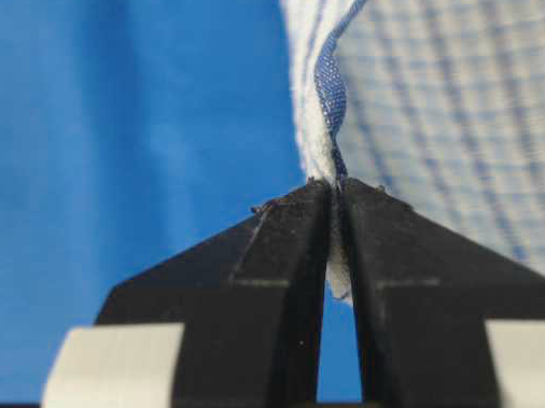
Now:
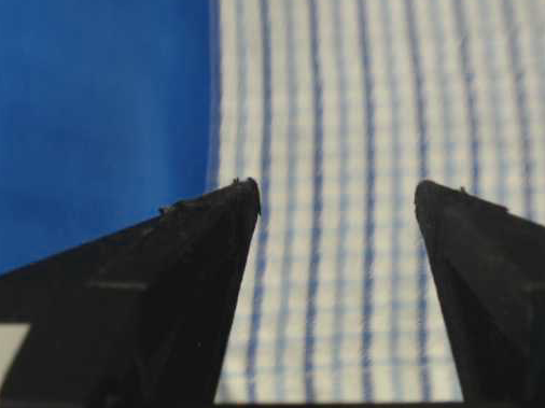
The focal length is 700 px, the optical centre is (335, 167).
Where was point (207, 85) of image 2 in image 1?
[121, 40]
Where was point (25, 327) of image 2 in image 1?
on the gripper
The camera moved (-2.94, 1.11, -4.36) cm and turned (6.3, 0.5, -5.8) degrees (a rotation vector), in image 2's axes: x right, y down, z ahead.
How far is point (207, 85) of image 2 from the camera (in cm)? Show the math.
In image 1: (121, 40)
Lens distortion: small
With the camera's turn undone = (121, 40) rotated by (-6.3, -0.5, 5.8) degrees = (128, 97)
Disparity in x = 128 − 207 = -79 px
Pixels from centre = 128 − 335 = -207 px
Depth = (focal length × move right − pixels from centre × move ahead) ÷ disparity = (700 × (-2.94) − (-207) × (-4.36)) ÷ (-79) = (-2058 − 902.52) ÷ (-79) = -2960.52 ÷ (-79) = 37.5 cm
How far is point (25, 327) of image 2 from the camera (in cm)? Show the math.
In image 1: it moves with the camera, so can't triangulate
Depth by eye ≈ 7.9 cm
